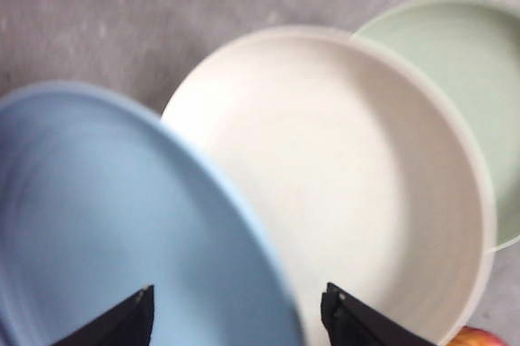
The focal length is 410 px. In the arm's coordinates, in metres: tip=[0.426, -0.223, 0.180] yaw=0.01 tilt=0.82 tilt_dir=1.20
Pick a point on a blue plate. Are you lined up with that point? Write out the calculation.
Blue plate: at (83, 205)
Where the gripper would land if it went straight down: (192, 321)
Gap right in the picture ≈ -0.051 m
Gap up in the picture ≈ 0.054 m
Picture right, in the arm's axes = (cos(yaw), sin(yaw)) = (cos(0.01), sin(0.01)) = (1.000, 0.010)
Picture up, in the arm's axes = (-sin(yaw), cos(yaw)) = (-0.010, 1.000)
Move = gap right × picture right + gap up × picture up = -0.051 × (1.000, 0.010) + 0.054 × (-0.010, 1.000) = (-0.052, 0.053) m
Goal = tip + move = (0.426, -0.223) + (-0.052, 0.053) = (0.374, -0.170) m
Length of the move = √((-0.052)² + 0.053²) = 0.074 m
Lined up (within 0.02 m)? 0.074 ≥ 0.02, so no
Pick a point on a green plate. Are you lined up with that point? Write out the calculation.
Green plate: at (462, 44)
Where the gripper would land if it went straight down: (192, 321)
Gap right in the picture ≈ 0.204 m
Gap up in the picture ≈ 0.217 m
Picture right, in the arm's axes = (cos(yaw), sin(yaw)) = (cos(0.01), sin(0.01)) = (1.000, 0.010)
Picture up, in the arm's axes = (-sin(yaw), cos(yaw)) = (-0.010, 1.000)
Move = gap right × picture right + gap up × picture up = 0.204 × (1.000, 0.010) + 0.217 × (-0.010, 1.000) = (0.202, 0.219) m
Goal = tip + move = (0.426, -0.223) + (0.202, 0.219) = (0.628, -0.004) m
Length of the move = √(0.202² + 0.219²) = 0.298 m
Lined up (within 0.02 m)? 0.298 ≥ 0.02, so no
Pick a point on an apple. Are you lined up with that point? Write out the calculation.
Apple: at (475, 345)
Where the gripper would land if it went straight down: (192, 321)
Gap right in the picture ≈ 0.240 m
Gap up in the picture ≈ -0.001 m
Picture right, in the arm's axes = (cos(yaw), sin(yaw)) = (cos(0.01), sin(0.01)) = (1.000, 0.010)
Picture up, in the arm's axes = (-sin(yaw), cos(yaw)) = (-0.010, 1.000)
Move = gap right × picture right + gap up × picture up = 0.240 × (1.000, 0.010) + (-0.001) × (-0.010, 1.000) = (0.240, 0.001) m
Goal = tip + move = (0.426, -0.223) + (0.240, 0.001) = (0.666, -0.222) m
Length of the move = √(0.240² + 0.001²) = 0.240 m
Lined up (within 0.02 m)? 0.240 ≥ 0.02, so no
